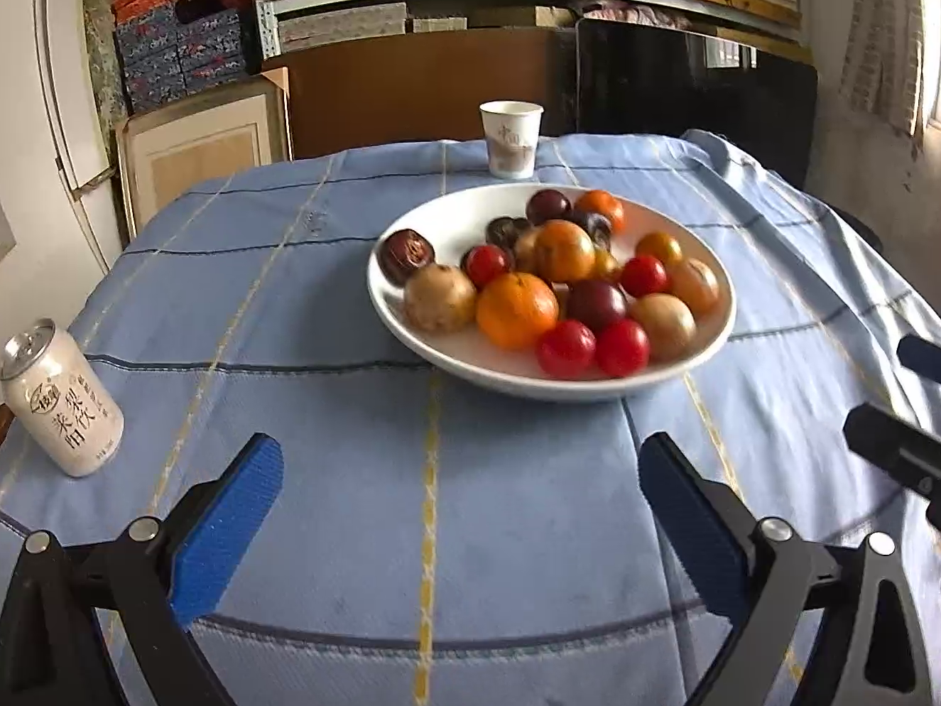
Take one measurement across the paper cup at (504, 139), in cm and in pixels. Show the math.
Real size ~ 6.2 cm
Endpoints: (484, 138), (538, 142)
Size in pixels = sqrt((538 - 484)**2 + (142 - 138)**2) = 54 px
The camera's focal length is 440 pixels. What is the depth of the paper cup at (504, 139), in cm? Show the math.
Distance = focal length * real size / size in pixels = 440 * 6.2 / 54 = 50.5 cm
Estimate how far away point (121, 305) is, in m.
0.324
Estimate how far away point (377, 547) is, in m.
0.179
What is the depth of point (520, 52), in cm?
111.8
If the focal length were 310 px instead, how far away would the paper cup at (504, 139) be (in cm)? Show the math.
Distance = focal length * real size / size in pixels = 310 * 6.2 / 54 = 35.6 cm
